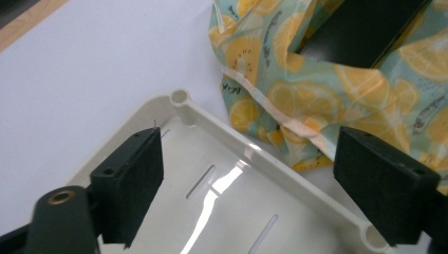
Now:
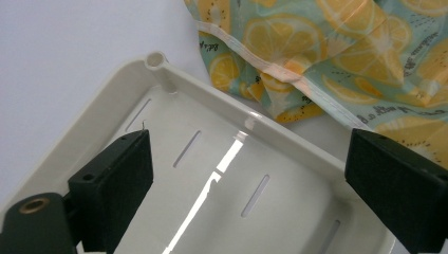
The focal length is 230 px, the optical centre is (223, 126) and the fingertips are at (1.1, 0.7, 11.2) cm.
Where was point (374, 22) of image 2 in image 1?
[388, 100]
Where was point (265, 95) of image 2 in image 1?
[284, 145]
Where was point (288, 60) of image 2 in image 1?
[307, 118]
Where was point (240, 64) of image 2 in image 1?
[260, 109]
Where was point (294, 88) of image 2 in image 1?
[310, 143]
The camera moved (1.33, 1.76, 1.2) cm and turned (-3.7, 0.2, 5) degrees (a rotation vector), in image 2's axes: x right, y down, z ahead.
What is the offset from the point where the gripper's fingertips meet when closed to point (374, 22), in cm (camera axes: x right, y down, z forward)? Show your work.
Match in image 1: (388, 100)
Lens distortion: small
Corrected for the turn = (388, 100) rotated by (3.7, -0.2, -5) degrees = (385, 70)
Disparity in y = 70 - 22 = 48 px
Pixels from centre = 70 - 126 = -56 px
Depth = (focal length * move down - pixels from centre * move ahead) / disparity = (230 * 1.76 - (-56) * 1.2) / 48 = (404.8 - (-67.2)) / 48 = 472 / 48 = 9.8 cm
Right of the camera = (x - centre x) * depth / focal length = (374 - 223) * 9.8 / 230 = 6.4 cm
Down from the camera = (y - centre y) * depth / focal length = (22 - 126) * 9.8 / 230 = -4.4 cm
Offset = (right, down, depth) - fingertips = (6.4, -4.4, 9.8) - (1.1, 0.7, 11.2) = (5.3, -5.1, -1.4) cm
If I closed now, would that point be between the fingertips? no
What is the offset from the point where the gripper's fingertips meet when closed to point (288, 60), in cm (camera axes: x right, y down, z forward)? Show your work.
Match in image 1: (307, 118)
Lens distortion: small
Corrected for the turn = (307, 118) rotated by (3.7, -0.2, -5) degrees = (305, 96)
Disparity in y = 96 - 60 = 36 px
Pixels from centre = 96 - 126 = -30 px
Depth = (focal length * move down - pixels from centre * move ahead) / disparity = (230 * 1.76 - (-30) * 1.2) / 36 = (404.8 - (-36)) / 36 = 440.8 / 36 = 12.2 cm
Right of the camera = (x - centre x) * depth / focal length = (288 - 223) * 12.2 / 230 = 3.4 cm
Down from the camera = (y - centre y) * depth / focal length = (60 - 126) * 12.2 / 230 = -3.5 cm
Offset = (right, down, depth) - fingertips = (3.4, -3.5, 12.2) - (1.1, 0.7, 11.2) = (2.3, -4.2, 1.0) cm
If I closed now, would that point be between the fingertips? no
